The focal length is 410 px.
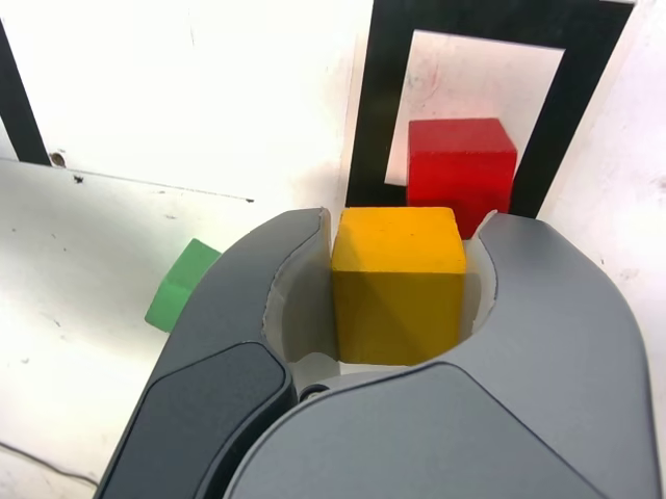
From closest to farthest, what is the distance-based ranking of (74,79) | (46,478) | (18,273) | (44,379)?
(74,79) → (18,273) → (44,379) → (46,478)

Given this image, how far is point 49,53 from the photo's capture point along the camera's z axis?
0.634ft

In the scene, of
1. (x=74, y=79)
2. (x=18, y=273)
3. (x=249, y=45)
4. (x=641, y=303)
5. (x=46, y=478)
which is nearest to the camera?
(x=249, y=45)

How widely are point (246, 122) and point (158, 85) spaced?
4.5cm

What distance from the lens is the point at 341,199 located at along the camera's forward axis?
0.708 feet

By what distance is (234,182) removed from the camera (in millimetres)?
219

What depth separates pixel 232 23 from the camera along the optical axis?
0.17 metres

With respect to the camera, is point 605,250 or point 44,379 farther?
point 44,379

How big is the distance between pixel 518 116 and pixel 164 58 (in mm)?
163

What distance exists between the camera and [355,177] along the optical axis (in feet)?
0.68

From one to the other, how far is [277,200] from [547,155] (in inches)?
5.33

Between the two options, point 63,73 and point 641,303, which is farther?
point 641,303

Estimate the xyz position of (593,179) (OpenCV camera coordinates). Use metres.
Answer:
(0.125, -0.034, 0.190)

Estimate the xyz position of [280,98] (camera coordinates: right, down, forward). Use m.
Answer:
(-0.023, -0.071, 0.190)

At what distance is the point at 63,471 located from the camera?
1.547ft

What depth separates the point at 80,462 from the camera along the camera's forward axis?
452 mm

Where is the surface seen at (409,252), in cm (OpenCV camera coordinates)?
(2.4, 0.1, 12.2)

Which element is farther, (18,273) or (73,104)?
(18,273)

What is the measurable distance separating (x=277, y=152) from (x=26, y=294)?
0.23 metres

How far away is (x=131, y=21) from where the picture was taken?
0.18m

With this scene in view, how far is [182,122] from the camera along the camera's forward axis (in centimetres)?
20.4

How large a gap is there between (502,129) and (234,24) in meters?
0.12

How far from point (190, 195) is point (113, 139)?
0.159 ft
